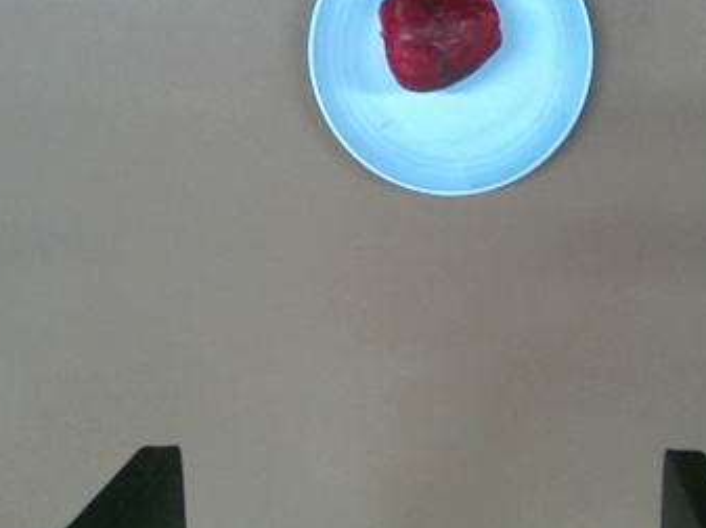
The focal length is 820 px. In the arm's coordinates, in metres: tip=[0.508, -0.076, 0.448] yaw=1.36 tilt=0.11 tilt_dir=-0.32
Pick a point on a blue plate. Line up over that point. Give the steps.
Blue plate: at (470, 139)
Where the gripper would land: (466, 160)
Error right in the image ≈ 0.003 m
Error up in the image ≈ 0.015 m
Image right, in the arm's axes = (cos(yaw), sin(yaw)) = (cos(1.36), sin(1.36)) = (0.209, 0.978)
Image up, in the arm's axes = (-sin(yaw), cos(yaw)) = (-0.978, 0.209)
Move = error right × image right + error up × image up = 0.003 × (0.209, 0.978) + 0.015 × (-0.978, 0.209) = (-0.014, 0.006) m
Goal = tip + move = (0.508, -0.076) + (-0.014, 0.006) = (0.494, -0.070) m
Distance to move = √((-0.014)² + 0.006²) = 0.015 m
Lined up before the move (within 0.02 m)? 0.015 < 0.02, so yes
